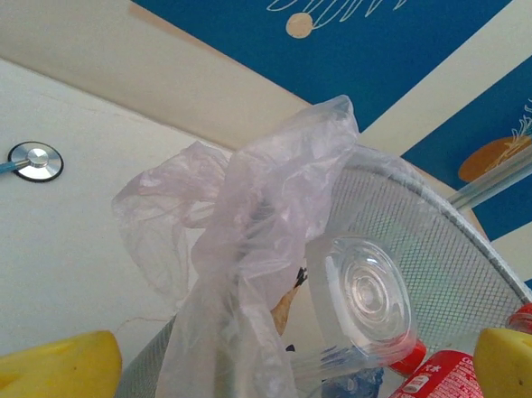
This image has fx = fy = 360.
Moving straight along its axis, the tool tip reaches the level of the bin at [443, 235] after 14.3 cm.
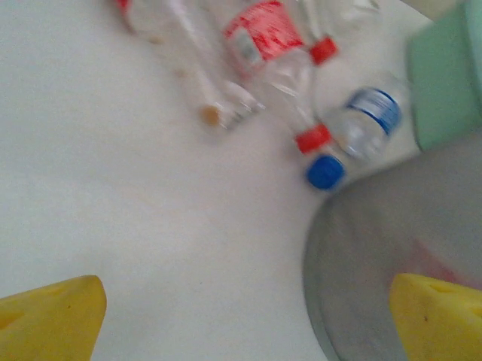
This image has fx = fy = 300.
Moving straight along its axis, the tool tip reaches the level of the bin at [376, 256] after 9.5 cm.
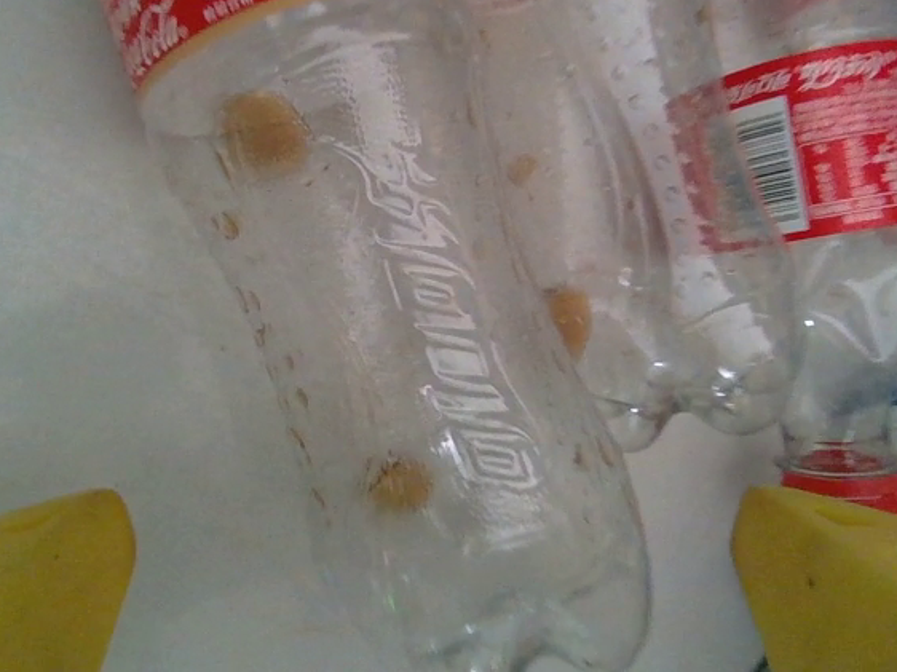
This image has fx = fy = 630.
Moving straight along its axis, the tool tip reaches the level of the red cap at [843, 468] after 6.2 cm.
